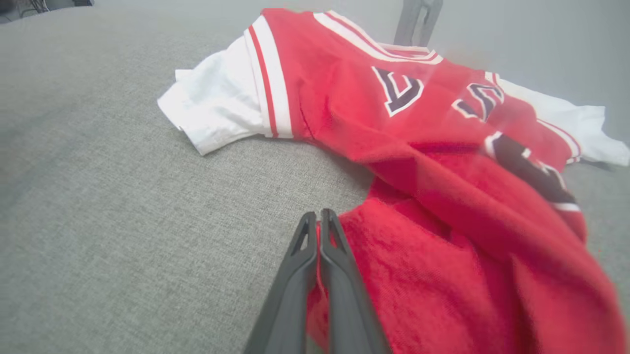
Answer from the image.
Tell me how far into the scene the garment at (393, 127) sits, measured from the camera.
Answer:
Depth: 13.2 cm.
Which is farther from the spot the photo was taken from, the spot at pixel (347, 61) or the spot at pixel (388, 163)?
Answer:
The spot at pixel (347, 61) sits farther back.
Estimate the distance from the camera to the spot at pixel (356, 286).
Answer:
That's 6.5 cm.
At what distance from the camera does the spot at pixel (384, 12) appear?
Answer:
It's about 50.4 cm away.
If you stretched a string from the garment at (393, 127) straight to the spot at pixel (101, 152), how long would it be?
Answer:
Roughly 18.8 cm.
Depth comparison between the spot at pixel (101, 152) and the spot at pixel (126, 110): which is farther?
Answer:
The more distant is the spot at pixel (126, 110).
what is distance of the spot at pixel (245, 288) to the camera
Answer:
Close to 11.4 cm.
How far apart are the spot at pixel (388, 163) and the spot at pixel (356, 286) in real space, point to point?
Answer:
Approximately 6.9 cm.
